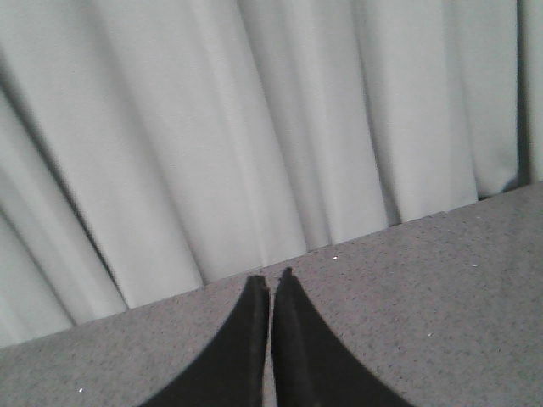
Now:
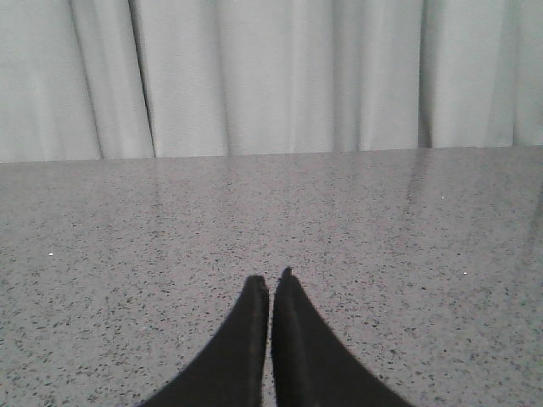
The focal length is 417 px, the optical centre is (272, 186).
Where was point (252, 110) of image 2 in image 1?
[216, 234]
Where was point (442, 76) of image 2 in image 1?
[398, 156]
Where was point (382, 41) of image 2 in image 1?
[333, 148]
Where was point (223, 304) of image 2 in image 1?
out of view
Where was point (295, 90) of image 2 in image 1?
[256, 213]
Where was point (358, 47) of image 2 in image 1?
[310, 153]
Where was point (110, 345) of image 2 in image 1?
out of view
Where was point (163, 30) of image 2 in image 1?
[104, 196]
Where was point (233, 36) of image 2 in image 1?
[179, 172]
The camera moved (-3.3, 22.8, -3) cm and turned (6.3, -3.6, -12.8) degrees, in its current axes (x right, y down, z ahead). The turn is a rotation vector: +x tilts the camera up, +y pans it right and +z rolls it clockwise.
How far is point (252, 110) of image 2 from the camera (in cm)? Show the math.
In image 1: (216, 234)
Lens distortion: small
With the camera's turn undone = (216, 234) rotated by (-6.3, 3.6, 12.8) degrees = (227, 269)
Parallax in y = 269 - 110 = 159 px
Pixels from centre = 269 - 186 = 83 px
Depth = (focal length * move down - pixels from centre * move ahead) / parallax = (417 * 22.8 - 83 * (-3)) / 159 = (9507.6 - (-249)) / 159 = 9756.6 / 159 = 61.4 cm
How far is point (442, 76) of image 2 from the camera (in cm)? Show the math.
In image 1: (398, 156)
Lens distortion: small
With the camera's turn undone = (398, 156) rotated by (-6.3, 3.6, 12.8) degrees = (426, 234)
Parallax in y = 234 - 76 = 158 px
Pixels from centre = 234 - 186 = 48 px
Depth = (focal length * move down - pixels from centre * move ahead) / parallax = (417 * 22.8 - 48 * (-3)) / 158 = (9507.6 - (-144)) / 158 = 9651.6 / 158 = 61.1 cm
